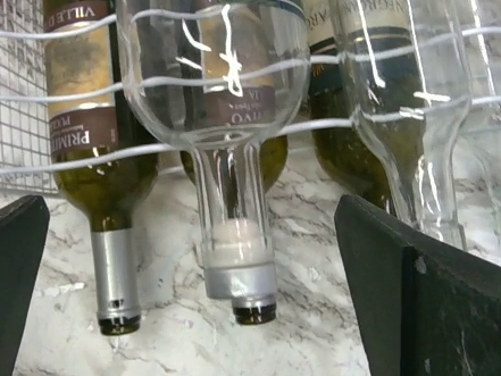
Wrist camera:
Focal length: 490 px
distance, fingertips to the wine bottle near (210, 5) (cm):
9
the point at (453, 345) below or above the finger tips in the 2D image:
below
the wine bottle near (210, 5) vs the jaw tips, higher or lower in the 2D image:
higher
